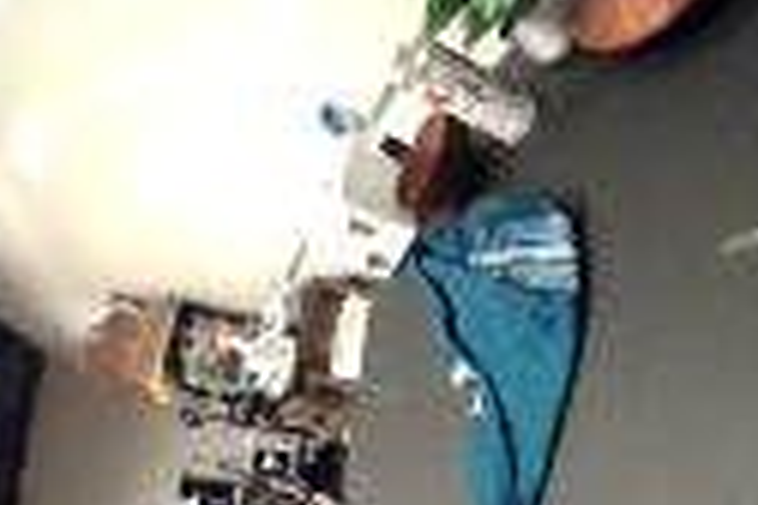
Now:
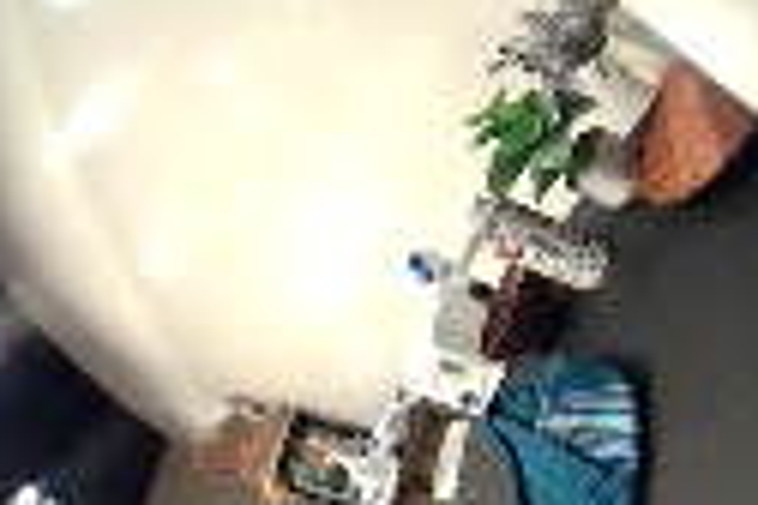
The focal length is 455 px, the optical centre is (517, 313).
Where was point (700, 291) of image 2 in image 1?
[638, 131]
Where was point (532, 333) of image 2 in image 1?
[447, 189]
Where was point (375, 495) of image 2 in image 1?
[272, 378]
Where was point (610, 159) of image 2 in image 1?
[547, 13]
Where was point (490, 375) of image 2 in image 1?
[400, 235]
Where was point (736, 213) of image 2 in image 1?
[675, 64]
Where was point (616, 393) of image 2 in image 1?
[552, 225]
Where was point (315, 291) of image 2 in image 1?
[203, 162]
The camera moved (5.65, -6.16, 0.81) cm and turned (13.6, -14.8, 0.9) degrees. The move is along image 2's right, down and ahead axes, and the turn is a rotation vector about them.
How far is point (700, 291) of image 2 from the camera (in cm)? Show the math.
Same point in image 1: (638, 131)
Lens distortion: too large to triangulate
Depth ≈ 39.5 cm
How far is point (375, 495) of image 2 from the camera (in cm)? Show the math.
Same point in image 1: (272, 378)
Lens distortion: too large to triangulate
Depth ≈ 162.5 cm
